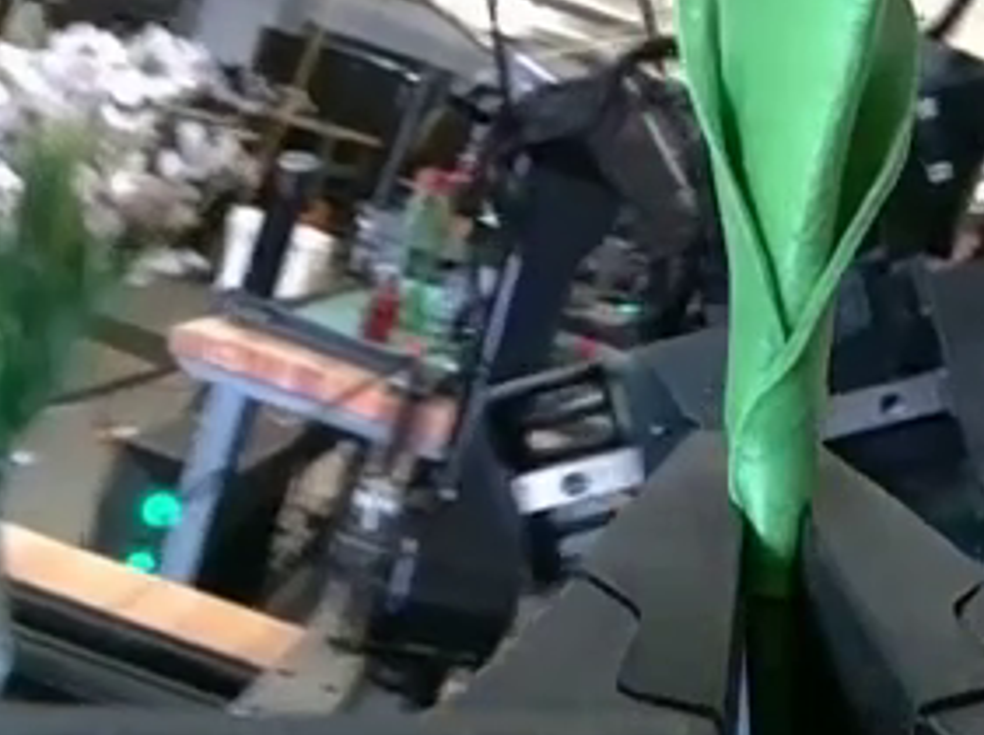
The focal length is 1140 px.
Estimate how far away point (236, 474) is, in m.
1.850
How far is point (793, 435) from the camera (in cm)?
8.9
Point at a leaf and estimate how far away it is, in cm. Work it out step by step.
Pixel: (793, 78)
Endpoints: (698, 116), (907, 133)
Span in pixels = √((907 - 698)² + (133 - 116)²) = 210 px
Physical span ≈ 1.6 cm
Distance from the camera = focal length × physical span / span in pixels = 1140 × 1.6 / 210 = 8.7 cm
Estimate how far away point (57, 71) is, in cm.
53.8
